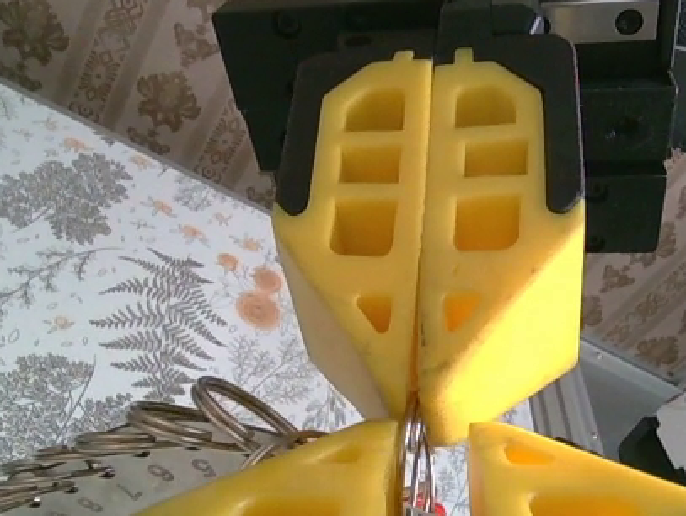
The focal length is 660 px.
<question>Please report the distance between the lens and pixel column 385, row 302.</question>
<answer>Approximately 9.7 cm</answer>
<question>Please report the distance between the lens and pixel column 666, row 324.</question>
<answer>Approximately 83.7 cm</answer>
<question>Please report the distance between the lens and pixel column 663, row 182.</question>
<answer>Approximately 14.5 cm</answer>
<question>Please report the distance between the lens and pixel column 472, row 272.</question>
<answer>Approximately 9.5 cm</answer>
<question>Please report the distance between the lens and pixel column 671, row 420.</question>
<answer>Approximately 50.1 cm</answer>
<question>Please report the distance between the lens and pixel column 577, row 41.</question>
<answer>Approximately 13.9 cm</answer>
